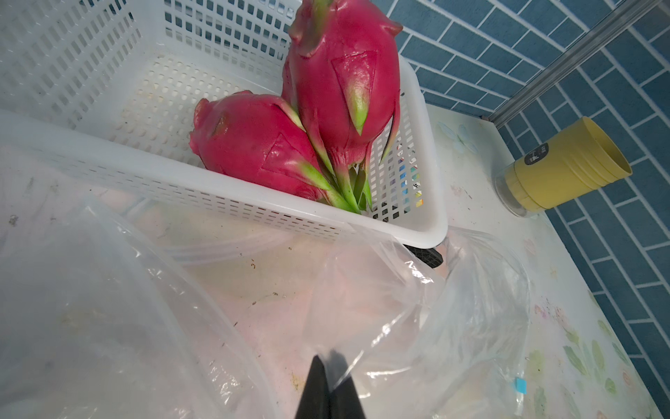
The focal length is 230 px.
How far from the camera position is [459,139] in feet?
1.704

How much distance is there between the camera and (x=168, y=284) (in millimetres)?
196

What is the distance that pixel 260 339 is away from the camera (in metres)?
0.208

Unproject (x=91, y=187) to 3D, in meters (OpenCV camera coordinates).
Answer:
(-0.202, -0.030, 0.200)

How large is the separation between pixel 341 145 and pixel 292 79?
0.064 metres

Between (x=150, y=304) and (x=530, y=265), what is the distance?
0.578 meters

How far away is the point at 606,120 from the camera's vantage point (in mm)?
494

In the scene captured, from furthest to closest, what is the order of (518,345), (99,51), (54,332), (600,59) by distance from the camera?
1. (600,59)
2. (518,345)
3. (99,51)
4. (54,332)

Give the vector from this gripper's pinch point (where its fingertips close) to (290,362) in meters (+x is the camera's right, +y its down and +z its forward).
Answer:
(-0.033, 0.066, 0.115)

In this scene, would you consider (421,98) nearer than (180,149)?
No

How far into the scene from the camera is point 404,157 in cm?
26.5

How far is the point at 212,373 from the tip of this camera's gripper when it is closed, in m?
0.141

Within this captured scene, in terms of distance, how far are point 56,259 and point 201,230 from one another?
9.7 cm

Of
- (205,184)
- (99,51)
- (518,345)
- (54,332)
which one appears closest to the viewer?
(205,184)

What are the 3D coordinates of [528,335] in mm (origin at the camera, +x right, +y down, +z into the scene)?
(308, 158, 357)

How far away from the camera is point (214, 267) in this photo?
215mm

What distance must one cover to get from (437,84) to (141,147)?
1.857 ft

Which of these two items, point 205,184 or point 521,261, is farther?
point 521,261

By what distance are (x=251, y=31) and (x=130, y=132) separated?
0.588 feet

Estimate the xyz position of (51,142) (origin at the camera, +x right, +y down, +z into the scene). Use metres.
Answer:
(-0.134, -0.038, 0.114)

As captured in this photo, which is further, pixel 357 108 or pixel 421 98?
pixel 421 98

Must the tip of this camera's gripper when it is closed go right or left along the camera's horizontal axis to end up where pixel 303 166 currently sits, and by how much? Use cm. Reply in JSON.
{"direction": "left", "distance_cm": 2.0}

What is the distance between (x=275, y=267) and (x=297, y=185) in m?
0.086

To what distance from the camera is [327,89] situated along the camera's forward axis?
0.560ft

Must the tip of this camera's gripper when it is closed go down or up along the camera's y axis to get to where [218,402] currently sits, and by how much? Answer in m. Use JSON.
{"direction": "down", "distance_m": 0.078}

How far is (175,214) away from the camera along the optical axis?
21.9 centimetres

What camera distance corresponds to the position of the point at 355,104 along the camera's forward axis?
17.0cm
